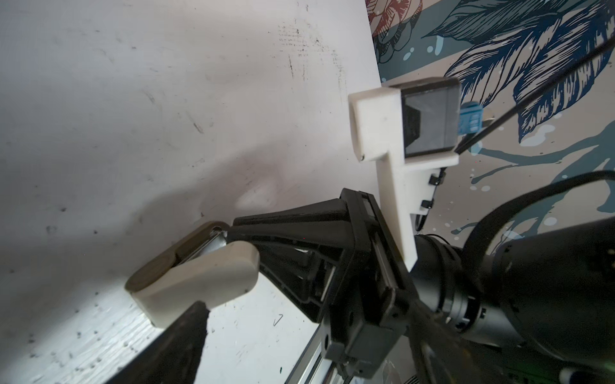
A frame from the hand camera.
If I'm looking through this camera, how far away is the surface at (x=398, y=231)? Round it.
5 inches.
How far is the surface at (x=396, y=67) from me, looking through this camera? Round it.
18 inches.
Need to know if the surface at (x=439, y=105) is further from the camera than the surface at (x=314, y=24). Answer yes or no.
No.
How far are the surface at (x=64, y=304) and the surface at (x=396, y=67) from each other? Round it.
21 inches.
